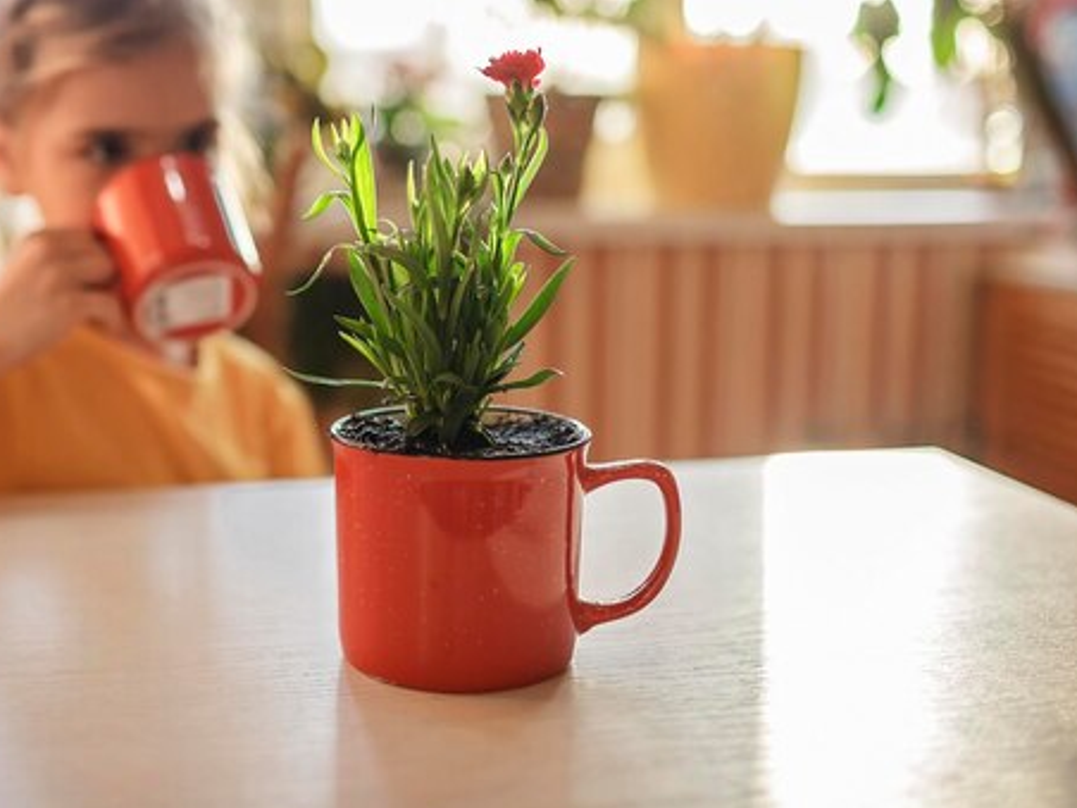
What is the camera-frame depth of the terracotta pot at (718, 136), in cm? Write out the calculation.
Edges: (717, 41), (717, 212)
Physical span across the view: about 22.8 cm
Apparent span = 212 - 41 = 171 px
Focal length: about 1490 px
Distance from the camera = focal length * physical span / apparent span = 1490 * 22.8 / 171 = 198.7 cm
